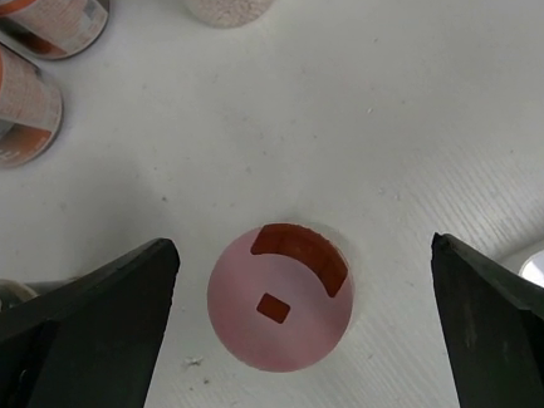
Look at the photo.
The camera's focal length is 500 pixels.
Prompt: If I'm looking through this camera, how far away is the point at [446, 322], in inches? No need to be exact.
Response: 5 in.

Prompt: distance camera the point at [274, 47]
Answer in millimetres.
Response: 276 mm.

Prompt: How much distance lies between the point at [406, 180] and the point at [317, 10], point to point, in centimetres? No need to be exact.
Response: 11 cm.

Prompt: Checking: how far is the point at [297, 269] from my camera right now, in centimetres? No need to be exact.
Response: 15 cm.

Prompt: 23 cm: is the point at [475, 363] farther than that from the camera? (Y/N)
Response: N.

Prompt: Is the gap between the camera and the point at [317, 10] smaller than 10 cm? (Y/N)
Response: N.

